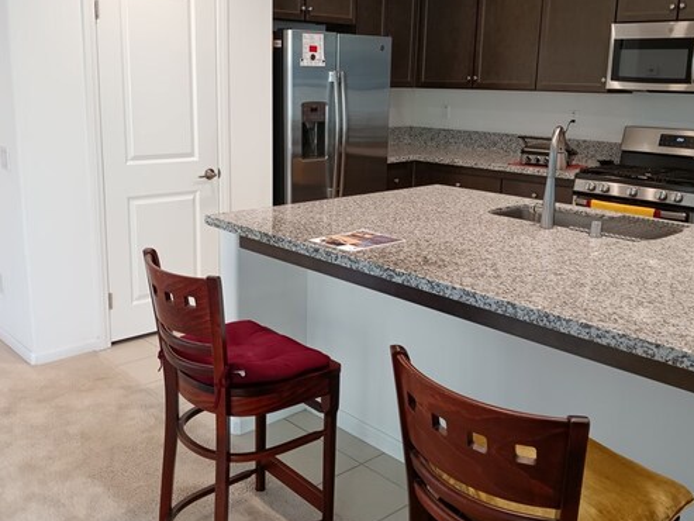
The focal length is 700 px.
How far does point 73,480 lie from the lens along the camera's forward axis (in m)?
2.54

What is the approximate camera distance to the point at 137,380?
3.37 meters

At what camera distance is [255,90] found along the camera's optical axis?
4039 mm

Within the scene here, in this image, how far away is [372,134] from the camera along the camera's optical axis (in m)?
4.55

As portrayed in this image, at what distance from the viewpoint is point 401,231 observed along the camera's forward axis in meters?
2.27

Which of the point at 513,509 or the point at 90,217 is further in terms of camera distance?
the point at 90,217

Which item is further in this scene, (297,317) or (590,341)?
(297,317)

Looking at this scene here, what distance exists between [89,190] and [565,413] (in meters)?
2.56

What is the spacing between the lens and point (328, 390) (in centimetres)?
205

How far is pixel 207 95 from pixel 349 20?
4.59 ft

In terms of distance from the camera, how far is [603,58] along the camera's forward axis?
426 centimetres

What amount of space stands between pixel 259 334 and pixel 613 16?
321 cm

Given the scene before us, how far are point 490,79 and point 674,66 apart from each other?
1269 mm

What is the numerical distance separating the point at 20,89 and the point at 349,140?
196 centimetres

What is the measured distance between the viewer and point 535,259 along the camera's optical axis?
6.45 ft

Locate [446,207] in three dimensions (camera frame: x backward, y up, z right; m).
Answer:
(-2.72, 0.21, 0.39)

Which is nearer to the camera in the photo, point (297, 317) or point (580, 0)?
point (297, 317)

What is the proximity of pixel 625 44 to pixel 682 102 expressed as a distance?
54cm

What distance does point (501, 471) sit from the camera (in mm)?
1183

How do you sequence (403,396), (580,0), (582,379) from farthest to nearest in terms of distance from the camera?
(580,0) > (582,379) > (403,396)

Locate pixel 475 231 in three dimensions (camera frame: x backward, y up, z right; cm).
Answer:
(-229, 10, 42)

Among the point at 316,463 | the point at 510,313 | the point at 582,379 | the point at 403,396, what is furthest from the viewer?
the point at 316,463

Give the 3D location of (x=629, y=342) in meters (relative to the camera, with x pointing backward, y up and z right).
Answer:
(-1.42, -0.16, 0.56)
